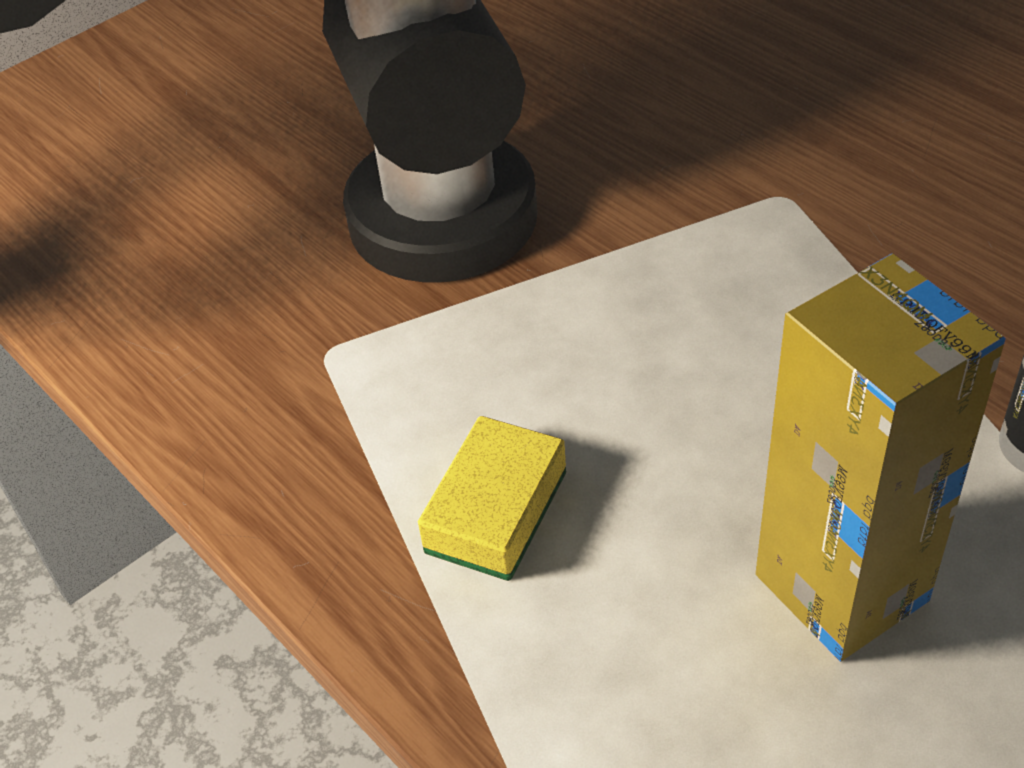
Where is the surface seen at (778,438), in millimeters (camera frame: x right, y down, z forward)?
(133, 27, 678)

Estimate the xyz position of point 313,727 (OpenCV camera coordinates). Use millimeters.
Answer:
(-212, 368, 1458)

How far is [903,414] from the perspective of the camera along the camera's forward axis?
1.928 ft

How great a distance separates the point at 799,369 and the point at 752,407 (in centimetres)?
23.0

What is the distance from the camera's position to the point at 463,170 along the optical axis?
0.920 m

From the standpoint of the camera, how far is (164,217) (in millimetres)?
1023

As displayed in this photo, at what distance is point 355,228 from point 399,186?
47mm

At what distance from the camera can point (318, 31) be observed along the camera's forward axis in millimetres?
1177

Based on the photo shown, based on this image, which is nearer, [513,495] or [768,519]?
[768,519]

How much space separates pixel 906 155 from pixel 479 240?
0.333m

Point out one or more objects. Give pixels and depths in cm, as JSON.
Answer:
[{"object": "box", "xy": [870, 449], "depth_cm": 61.0}]

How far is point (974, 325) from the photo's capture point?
605 mm

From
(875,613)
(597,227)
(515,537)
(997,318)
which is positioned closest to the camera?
(875,613)

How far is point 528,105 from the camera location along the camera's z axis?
1085mm

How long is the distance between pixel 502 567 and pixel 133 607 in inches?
36.47

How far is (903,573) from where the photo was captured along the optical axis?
70.5 cm

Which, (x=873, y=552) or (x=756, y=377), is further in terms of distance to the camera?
(x=756, y=377)

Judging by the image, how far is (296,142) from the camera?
3.522 feet
